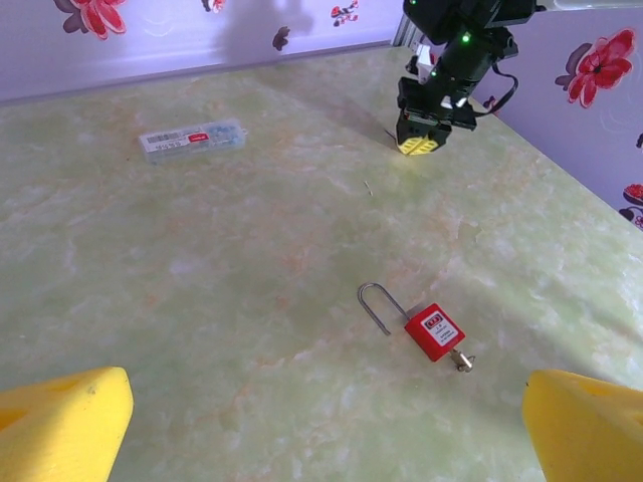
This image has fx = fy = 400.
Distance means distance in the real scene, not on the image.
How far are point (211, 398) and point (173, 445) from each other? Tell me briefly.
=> The estimated distance from point (173, 445) to point (211, 398) is 4.3 centimeters.
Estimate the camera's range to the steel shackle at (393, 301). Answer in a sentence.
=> The steel shackle at (393, 301) is at a depth of 42.0 centimeters.
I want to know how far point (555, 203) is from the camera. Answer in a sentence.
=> Relative to the camera, point (555, 203) sits at a depth of 59.9 centimeters.
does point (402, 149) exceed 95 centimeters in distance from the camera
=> No.
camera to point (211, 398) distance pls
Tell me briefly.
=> Judging by eye, point (211, 398) is 32.4 centimeters from the camera.
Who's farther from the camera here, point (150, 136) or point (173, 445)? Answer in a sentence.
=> Of point (150, 136) and point (173, 445), the more distant from the viewpoint is point (150, 136).
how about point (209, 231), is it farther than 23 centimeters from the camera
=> Yes.
